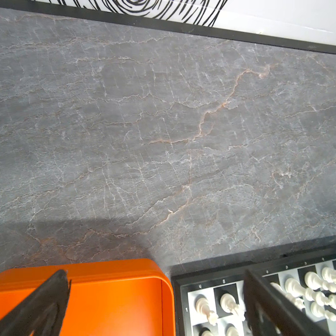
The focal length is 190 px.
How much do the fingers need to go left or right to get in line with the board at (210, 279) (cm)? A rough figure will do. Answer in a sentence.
Seen from the wrist camera, the board at (210, 279) is offset from the fingertips by 7 cm to the right.

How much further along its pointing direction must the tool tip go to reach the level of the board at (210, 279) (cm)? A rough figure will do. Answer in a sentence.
Along the gripper's pointing direction, the board at (210, 279) lies ahead of the fingertips by 9 cm.

